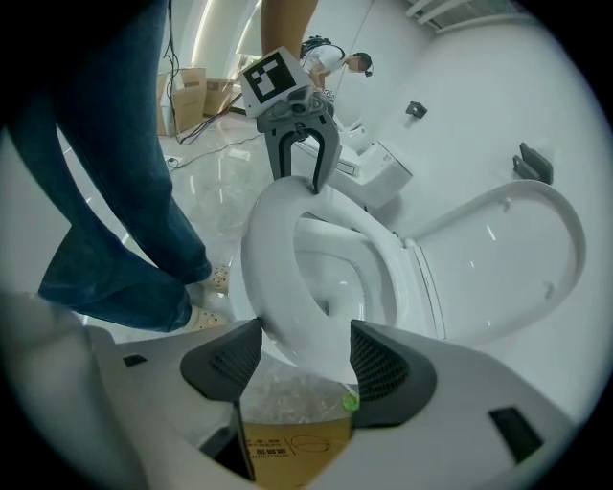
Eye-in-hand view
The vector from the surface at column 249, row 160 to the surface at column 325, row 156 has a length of 1295 millimeters.
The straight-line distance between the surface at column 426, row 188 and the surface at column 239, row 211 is 1197 millimeters.
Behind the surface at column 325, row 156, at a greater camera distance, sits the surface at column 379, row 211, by 941 millimeters.
